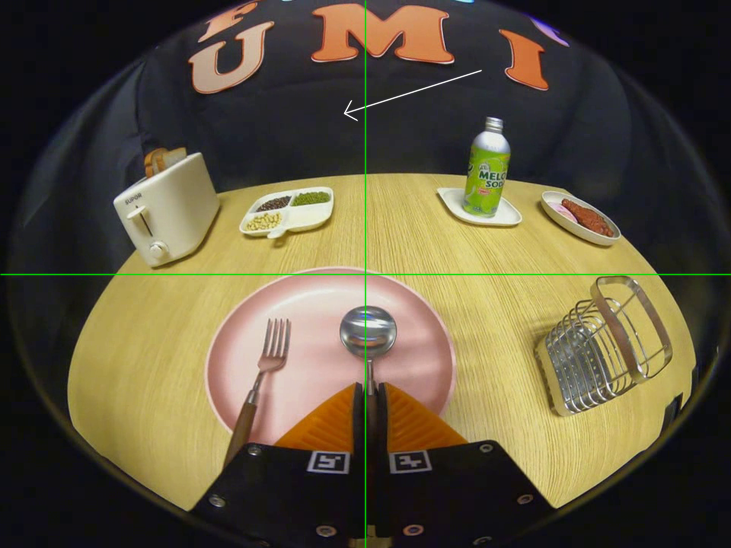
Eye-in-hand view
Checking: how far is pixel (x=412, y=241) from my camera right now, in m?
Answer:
Approximately 0.330 m.
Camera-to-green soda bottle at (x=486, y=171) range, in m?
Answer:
About 0.305 m.
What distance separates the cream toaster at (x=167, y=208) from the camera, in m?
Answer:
Somewhere near 0.266 m.
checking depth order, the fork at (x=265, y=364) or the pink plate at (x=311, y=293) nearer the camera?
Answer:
The fork is nearer the lens.
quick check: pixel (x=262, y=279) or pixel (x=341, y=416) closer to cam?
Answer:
It's pixel (x=341, y=416).
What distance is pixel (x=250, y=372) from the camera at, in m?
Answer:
Roughly 0.181 m from the viewpoint.
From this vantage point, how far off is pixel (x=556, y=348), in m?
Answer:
That's 0.157 m.
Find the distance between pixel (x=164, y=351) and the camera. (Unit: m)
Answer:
It's 0.197 m away.
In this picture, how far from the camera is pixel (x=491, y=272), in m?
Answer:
I'd say 0.276 m.
